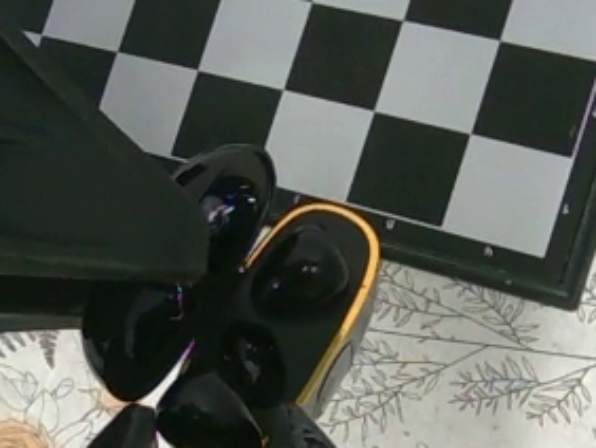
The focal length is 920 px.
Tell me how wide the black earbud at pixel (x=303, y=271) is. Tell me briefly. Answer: Around 1.8 cm, I'd say.
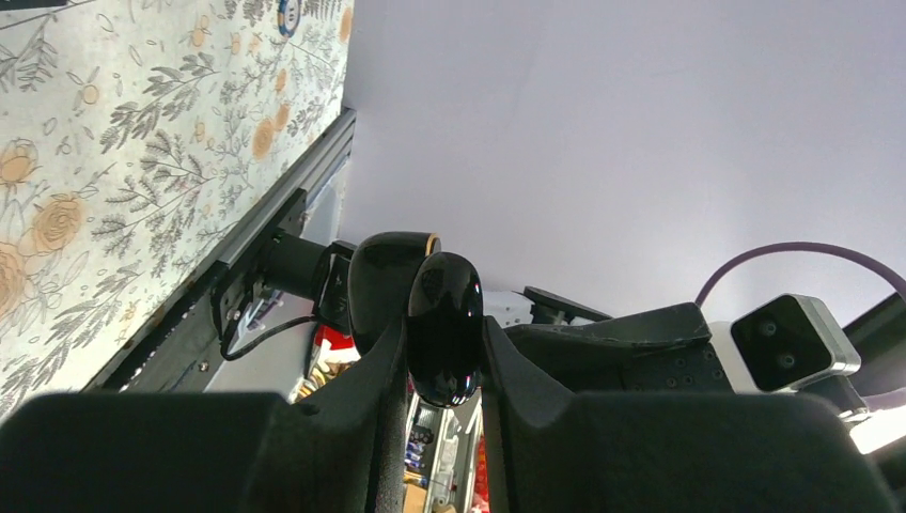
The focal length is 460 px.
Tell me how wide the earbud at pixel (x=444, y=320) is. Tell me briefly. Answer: Around 2.2 cm, I'd say.
